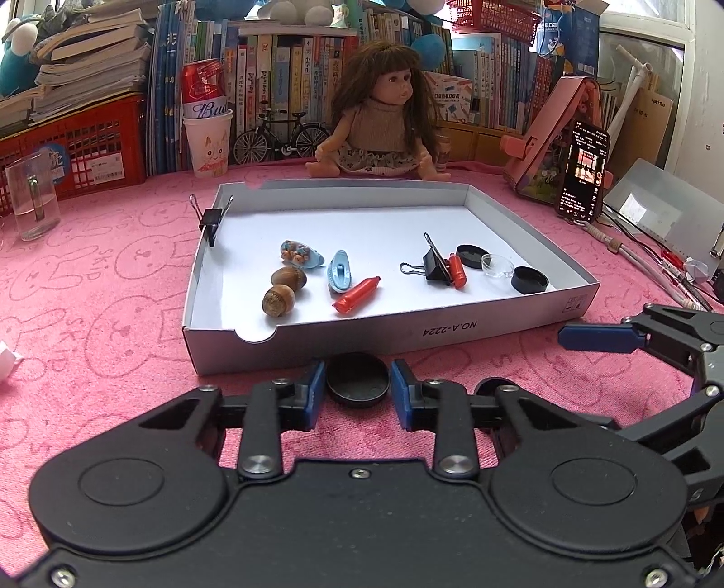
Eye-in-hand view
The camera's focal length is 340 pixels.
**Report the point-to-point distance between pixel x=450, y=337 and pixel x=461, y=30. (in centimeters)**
76.1 centimetres

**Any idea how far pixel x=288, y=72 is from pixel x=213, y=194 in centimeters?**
28.4 centimetres

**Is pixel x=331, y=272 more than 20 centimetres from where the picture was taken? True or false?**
True

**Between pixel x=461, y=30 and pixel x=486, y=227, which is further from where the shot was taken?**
Pixel x=461, y=30

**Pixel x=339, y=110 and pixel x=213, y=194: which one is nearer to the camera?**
Pixel x=213, y=194

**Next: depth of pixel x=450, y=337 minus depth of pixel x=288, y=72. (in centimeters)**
-30.1 centimetres

